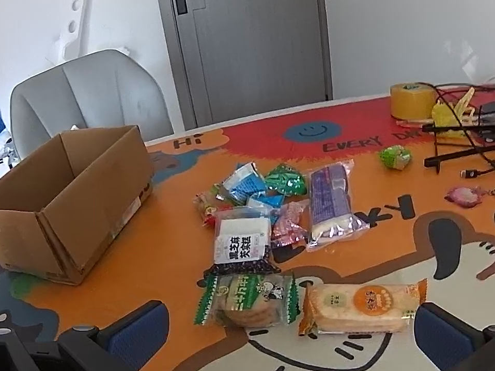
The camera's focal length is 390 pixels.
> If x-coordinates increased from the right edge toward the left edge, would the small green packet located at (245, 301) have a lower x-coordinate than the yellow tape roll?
no
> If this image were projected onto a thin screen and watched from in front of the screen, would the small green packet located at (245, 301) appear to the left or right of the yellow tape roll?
left
